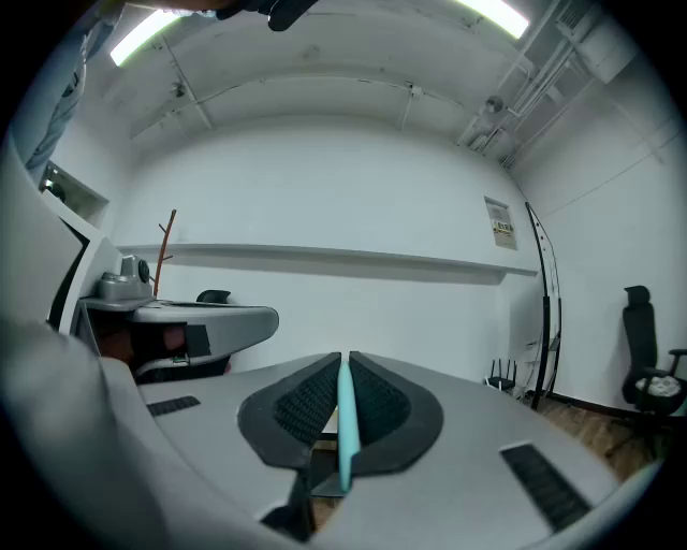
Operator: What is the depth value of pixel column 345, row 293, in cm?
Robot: 117.5 centimetres
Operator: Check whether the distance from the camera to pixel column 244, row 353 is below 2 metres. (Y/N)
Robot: Y
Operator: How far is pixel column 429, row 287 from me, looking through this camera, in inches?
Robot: 48.8 inches
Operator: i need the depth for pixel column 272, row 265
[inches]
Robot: 45.9 inches
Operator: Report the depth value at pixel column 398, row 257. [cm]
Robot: 117.9 centimetres
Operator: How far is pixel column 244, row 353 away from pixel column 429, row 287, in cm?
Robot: 154.9 centimetres
